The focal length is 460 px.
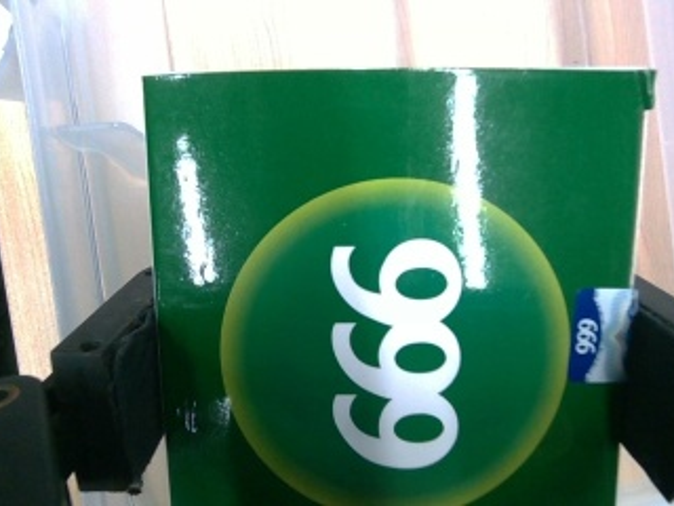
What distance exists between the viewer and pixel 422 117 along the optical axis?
0.07m

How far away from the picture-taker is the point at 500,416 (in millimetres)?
75

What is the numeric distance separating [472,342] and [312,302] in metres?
0.03

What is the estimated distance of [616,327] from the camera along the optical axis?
7.4cm

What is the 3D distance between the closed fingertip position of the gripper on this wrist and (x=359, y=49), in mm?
124

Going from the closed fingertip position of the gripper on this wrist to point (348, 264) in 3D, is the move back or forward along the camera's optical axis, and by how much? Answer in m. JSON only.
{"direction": "back", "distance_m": 0.042}

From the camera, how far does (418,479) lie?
2.98 inches

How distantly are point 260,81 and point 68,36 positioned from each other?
0.16 meters

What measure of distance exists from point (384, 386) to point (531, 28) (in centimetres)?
19.5

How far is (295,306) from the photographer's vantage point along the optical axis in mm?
71

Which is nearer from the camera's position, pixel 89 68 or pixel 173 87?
pixel 173 87

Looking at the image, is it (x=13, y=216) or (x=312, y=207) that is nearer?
(x=312, y=207)

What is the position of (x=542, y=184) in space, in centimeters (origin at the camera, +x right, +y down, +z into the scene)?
(3.1, -1.0, 6.9)

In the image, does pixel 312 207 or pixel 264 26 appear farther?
pixel 264 26

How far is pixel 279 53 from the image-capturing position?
190mm

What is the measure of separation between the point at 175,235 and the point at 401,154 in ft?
0.12

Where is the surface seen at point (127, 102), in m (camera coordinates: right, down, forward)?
(-0.084, -0.060, 0.183)

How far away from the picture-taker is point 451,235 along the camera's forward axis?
0.229 ft

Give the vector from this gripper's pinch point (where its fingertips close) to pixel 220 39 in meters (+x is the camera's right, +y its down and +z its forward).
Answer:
(-0.057, -0.094, 0.075)

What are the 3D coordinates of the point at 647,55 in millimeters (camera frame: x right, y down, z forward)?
(143, -91, 209)

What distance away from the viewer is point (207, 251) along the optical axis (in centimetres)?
7.1

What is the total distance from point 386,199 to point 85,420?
0.05m

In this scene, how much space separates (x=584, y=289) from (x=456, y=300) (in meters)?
0.02

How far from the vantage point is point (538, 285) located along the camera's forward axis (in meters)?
0.07

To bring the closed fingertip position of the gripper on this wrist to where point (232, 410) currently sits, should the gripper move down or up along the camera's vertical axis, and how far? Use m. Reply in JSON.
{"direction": "down", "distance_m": 0.019}
